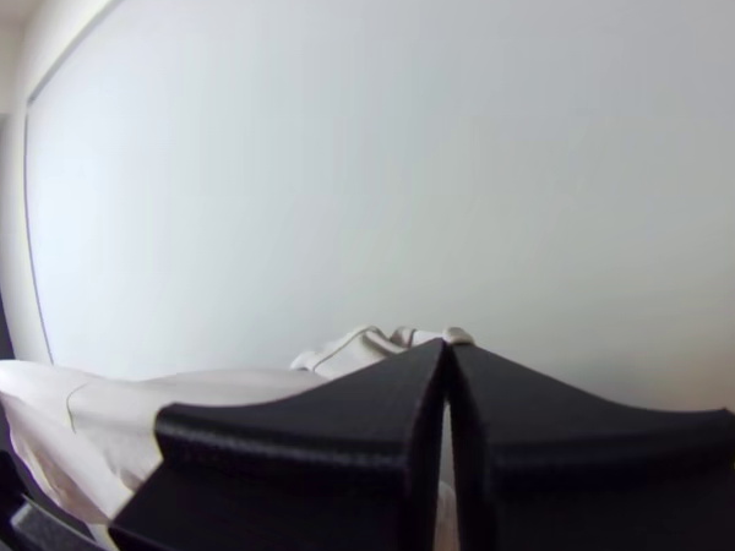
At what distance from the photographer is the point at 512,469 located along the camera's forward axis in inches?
1.44

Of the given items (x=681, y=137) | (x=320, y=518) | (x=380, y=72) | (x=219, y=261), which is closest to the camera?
(x=320, y=518)

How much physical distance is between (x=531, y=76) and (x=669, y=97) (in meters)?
0.13

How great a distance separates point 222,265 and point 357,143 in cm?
21.8

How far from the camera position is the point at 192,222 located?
1.653ft

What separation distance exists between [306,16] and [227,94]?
0.451 feet

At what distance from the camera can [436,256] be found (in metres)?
0.37

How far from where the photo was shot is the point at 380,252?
1.297 ft

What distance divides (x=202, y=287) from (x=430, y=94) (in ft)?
1.15

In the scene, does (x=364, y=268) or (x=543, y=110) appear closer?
(x=543, y=110)

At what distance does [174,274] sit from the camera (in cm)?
52.6

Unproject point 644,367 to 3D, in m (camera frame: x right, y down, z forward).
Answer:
(0.236, 0.087, 0.303)

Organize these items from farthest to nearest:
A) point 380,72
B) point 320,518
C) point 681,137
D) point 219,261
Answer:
point 219,261 → point 380,72 → point 681,137 → point 320,518

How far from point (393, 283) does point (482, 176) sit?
0.415 ft

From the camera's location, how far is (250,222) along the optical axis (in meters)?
0.46

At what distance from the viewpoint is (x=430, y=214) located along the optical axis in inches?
14.65

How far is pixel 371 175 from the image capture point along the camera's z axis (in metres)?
0.39

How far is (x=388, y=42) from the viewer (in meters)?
0.38

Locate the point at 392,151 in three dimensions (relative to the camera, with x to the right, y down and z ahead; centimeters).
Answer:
(2.2, -11.6, 38.3)

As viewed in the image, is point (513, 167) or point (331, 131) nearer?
point (513, 167)

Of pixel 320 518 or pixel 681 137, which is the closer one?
pixel 320 518

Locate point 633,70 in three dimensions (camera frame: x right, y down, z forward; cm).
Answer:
(22.7, -18.0, 28.1)

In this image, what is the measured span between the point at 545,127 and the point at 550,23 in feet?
0.35
